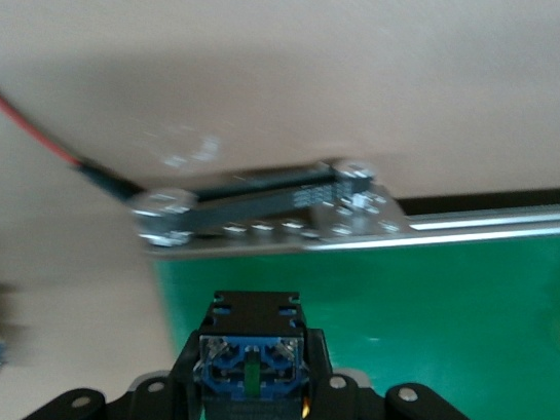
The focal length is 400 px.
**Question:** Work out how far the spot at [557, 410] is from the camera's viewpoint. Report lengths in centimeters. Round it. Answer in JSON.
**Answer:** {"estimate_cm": 25}

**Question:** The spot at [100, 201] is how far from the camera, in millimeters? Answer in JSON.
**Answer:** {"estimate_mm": 258}

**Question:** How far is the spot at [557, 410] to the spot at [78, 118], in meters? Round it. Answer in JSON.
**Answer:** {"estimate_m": 0.35}

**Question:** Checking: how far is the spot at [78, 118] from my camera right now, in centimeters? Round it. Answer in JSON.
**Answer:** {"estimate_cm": 23}

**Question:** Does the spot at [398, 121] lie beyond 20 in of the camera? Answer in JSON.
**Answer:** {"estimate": false}

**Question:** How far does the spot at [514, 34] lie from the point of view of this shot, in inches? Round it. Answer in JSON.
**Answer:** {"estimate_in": 9}

